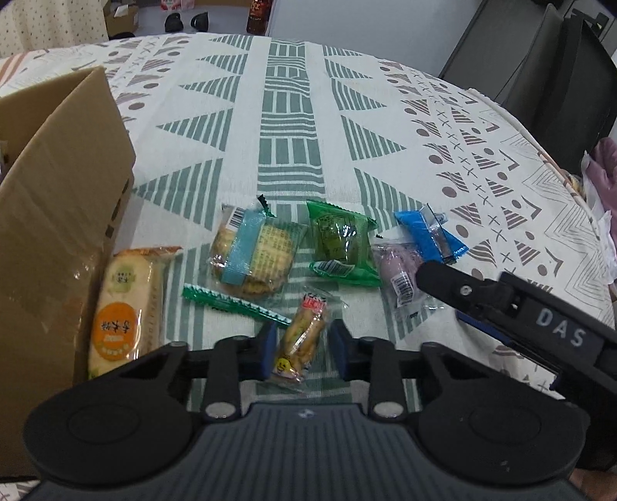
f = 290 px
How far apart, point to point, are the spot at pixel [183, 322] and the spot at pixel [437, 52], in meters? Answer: I get 1.588 meters.
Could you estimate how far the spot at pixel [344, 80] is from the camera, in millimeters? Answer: Close to 318 millimeters.
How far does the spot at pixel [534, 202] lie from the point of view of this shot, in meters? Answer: Estimated at 0.291 meters.
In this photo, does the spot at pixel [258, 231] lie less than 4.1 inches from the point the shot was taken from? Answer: No.
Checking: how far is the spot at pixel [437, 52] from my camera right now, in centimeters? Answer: Depth: 106.0 centimeters.
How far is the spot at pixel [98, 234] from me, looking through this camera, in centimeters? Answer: The camera is 12.1 centimeters from the spot at pixel [98, 234].
